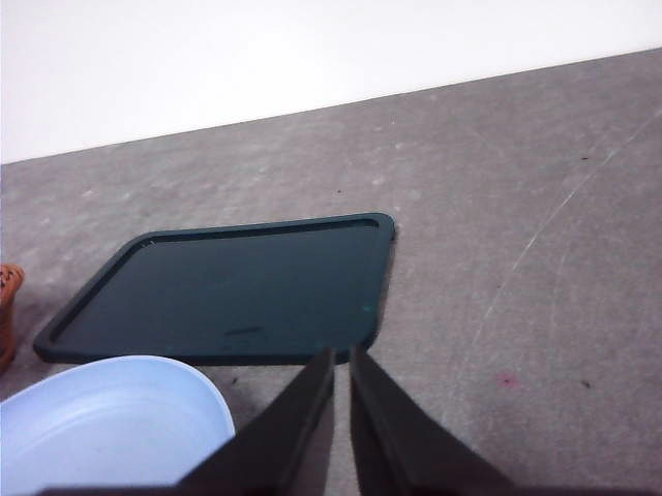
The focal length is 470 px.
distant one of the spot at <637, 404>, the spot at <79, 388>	the spot at <79, 388>
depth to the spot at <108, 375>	0.294 metres
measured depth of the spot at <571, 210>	0.360 metres
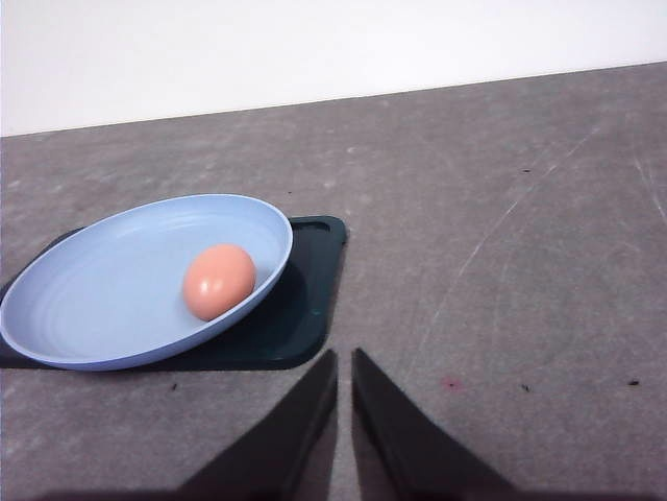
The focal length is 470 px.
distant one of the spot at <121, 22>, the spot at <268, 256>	the spot at <121, 22>
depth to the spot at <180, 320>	0.314 metres
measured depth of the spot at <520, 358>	0.262 metres
